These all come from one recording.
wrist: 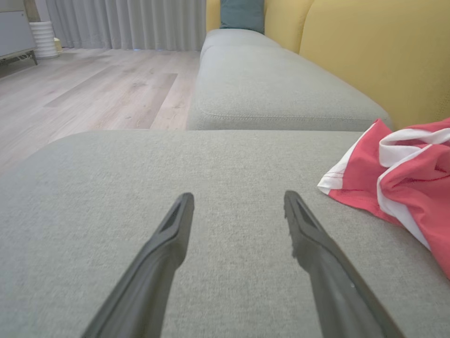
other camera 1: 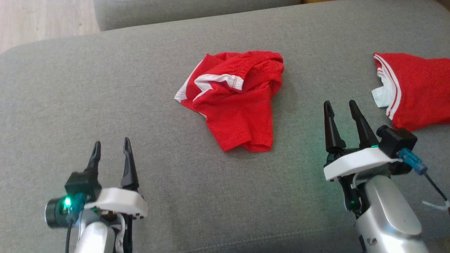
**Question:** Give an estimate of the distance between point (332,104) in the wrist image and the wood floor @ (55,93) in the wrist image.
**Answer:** 183.9 cm

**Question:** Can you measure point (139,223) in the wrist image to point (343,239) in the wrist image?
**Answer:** 18.6 cm

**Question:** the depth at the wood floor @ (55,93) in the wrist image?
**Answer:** 164.3 cm

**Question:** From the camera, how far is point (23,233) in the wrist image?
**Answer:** 21.0 cm

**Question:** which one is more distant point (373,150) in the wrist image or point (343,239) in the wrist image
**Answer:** Point (373,150) in the wrist image

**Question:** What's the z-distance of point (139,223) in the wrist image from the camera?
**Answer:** 21.4 cm

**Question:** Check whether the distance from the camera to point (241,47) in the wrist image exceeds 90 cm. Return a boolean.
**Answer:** True

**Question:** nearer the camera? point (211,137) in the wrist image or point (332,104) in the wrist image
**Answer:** Point (211,137) in the wrist image

